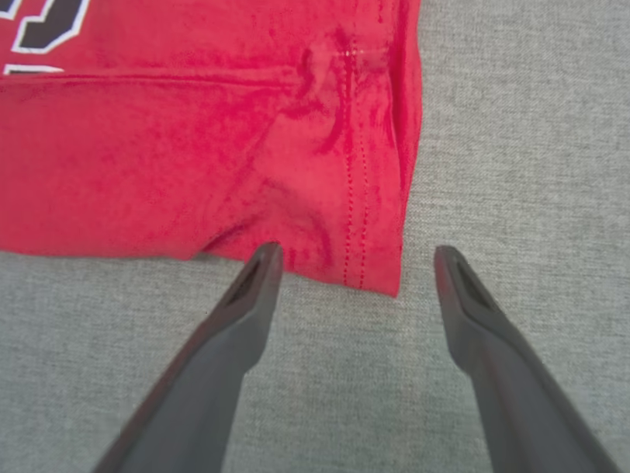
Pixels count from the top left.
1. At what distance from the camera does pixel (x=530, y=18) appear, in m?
0.138 meters
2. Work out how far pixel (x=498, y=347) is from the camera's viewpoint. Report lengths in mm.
71 millimeters
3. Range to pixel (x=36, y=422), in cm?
15.0 centimeters
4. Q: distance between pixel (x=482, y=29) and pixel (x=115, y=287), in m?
0.171 meters
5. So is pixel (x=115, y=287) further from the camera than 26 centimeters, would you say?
no
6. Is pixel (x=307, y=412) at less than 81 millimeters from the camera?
no
